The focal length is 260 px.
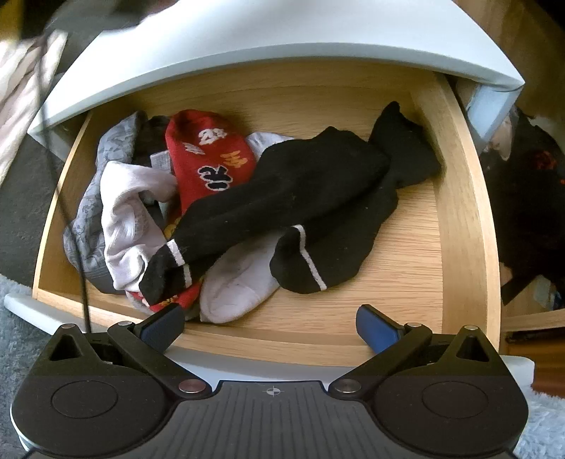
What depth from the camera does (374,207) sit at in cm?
17.8

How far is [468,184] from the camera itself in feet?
0.452

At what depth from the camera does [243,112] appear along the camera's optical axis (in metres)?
0.252

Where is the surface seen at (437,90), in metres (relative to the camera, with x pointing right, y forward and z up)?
(0.140, 0.157, 0.130)

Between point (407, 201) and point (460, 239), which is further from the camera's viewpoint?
point (407, 201)

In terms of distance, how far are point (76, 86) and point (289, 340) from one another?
11.56 inches

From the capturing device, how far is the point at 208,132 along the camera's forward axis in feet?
0.685

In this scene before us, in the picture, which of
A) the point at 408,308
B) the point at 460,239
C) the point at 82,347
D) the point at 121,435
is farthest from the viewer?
the point at 408,308

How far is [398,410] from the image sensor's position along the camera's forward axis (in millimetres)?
45

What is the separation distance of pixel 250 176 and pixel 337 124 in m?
0.103

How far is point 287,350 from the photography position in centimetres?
13.4

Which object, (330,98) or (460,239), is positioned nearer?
(460,239)

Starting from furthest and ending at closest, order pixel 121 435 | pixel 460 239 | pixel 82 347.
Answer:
pixel 460 239, pixel 82 347, pixel 121 435

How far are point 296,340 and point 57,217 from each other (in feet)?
0.798

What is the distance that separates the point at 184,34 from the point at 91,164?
0.169 m

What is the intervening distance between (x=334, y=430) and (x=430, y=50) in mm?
179

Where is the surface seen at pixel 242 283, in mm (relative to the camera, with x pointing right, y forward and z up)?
(-21, 192, -28)

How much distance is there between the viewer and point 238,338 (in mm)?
141

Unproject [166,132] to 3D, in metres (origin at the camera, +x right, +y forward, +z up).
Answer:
(-0.088, 0.195, 0.097)

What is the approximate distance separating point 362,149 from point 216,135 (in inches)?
4.83

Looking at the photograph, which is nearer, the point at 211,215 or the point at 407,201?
the point at 211,215

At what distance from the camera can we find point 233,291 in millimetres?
190

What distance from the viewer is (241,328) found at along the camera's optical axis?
188 millimetres
